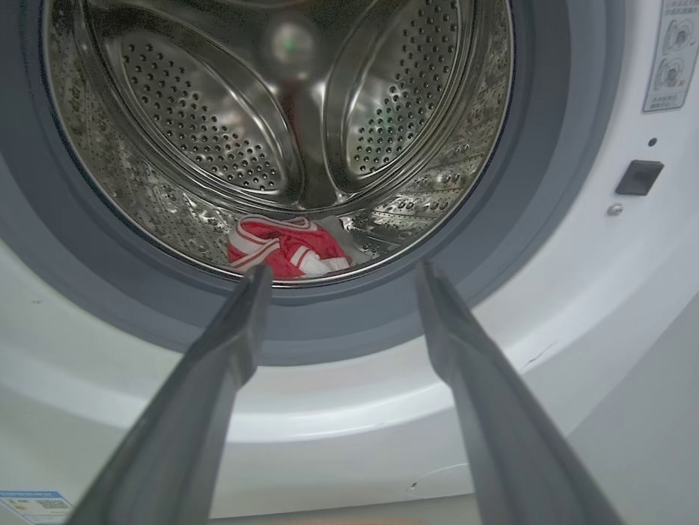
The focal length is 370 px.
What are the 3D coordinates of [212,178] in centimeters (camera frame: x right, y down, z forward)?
(-22.4, -13.7, 59.3)

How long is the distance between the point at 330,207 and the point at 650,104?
1.573 feet

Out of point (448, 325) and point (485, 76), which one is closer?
point (448, 325)

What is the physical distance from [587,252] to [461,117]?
363mm

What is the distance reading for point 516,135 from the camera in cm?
23.6

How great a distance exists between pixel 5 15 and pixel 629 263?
1.259ft

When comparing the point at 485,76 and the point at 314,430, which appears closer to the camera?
the point at 314,430

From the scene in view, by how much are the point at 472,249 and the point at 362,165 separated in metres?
0.389

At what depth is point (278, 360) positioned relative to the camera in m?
0.288

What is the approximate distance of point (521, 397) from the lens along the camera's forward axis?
0.213ft

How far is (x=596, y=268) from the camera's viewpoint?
260 mm

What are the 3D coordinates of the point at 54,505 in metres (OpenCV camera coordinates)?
(-0.310, 0.256, 0.376)

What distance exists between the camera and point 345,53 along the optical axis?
0.504 m

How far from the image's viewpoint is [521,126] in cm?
23.0

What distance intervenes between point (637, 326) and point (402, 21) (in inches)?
18.29

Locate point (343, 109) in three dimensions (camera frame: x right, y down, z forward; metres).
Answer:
(-0.010, -0.233, 0.554)

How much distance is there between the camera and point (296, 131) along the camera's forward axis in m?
0.559

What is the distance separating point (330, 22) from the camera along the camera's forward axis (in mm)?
474

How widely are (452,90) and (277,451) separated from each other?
0.535m

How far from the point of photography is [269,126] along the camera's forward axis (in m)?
0.551

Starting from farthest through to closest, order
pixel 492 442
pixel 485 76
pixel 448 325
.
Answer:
1. pixel 485 76
2. pixel 448 325
3. pixel 492 442

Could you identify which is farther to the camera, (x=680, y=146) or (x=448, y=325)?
(x=680, y=146)

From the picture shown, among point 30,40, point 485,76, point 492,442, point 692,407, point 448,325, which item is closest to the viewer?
point 492,442
